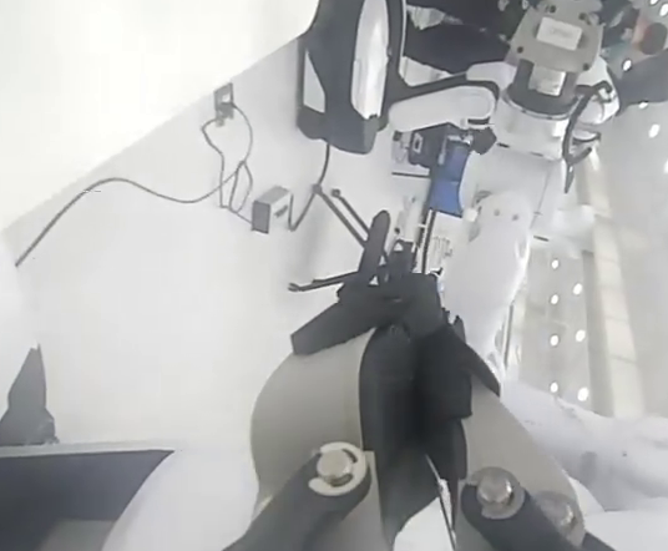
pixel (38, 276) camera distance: 4.7 feet
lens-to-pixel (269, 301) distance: 9.7 feet
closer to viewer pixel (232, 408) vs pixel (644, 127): pixel (232, 408)
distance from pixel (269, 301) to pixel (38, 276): 5.2 feet
